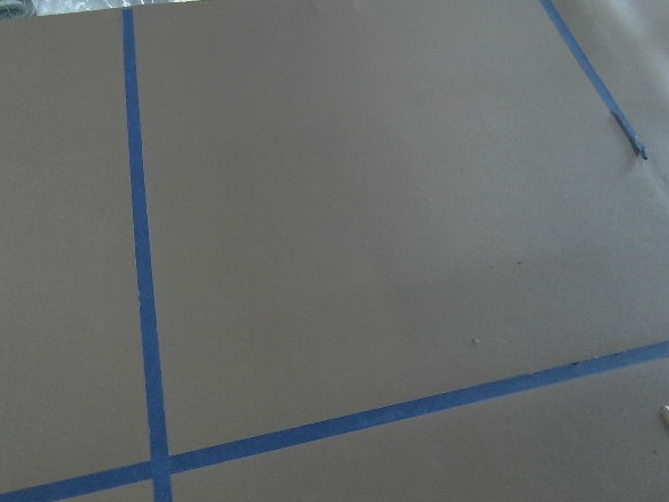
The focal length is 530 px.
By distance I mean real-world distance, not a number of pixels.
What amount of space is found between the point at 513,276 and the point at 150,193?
270 mm

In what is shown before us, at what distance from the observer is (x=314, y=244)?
1.236ft

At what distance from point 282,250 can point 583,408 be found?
8.72 inches

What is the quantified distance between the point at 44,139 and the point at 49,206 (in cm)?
6.3

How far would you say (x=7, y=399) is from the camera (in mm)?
314

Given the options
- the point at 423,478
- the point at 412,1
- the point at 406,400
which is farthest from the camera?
the point at 412,1

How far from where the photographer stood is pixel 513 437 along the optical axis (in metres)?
0.324

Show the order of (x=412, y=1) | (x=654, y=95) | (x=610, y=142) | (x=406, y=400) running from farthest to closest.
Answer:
(x=412, y=1)
(x=654, y=95)
(x=610, y=142)
(x=406, y=400)

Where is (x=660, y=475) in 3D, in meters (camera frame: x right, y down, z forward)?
(0.196, 0.135, 0.318)

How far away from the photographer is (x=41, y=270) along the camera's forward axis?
13.92 inches

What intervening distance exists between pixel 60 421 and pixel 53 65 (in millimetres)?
297

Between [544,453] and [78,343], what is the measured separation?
0.296 meters

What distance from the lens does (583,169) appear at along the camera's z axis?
0.424 m

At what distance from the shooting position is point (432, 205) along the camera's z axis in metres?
0.399

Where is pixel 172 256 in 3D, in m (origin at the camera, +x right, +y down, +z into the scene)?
(-0.113, 0.004, 0.366)

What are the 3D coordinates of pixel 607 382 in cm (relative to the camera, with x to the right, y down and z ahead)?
(17.7, 8.5, 34.4)

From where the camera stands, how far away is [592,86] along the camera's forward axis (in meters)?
0.468

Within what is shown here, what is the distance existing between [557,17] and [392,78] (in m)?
0.188

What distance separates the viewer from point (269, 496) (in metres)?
0.300

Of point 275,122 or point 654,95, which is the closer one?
point 275,122

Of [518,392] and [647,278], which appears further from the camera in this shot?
[647,278]

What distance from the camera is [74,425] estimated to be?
1.018 feet
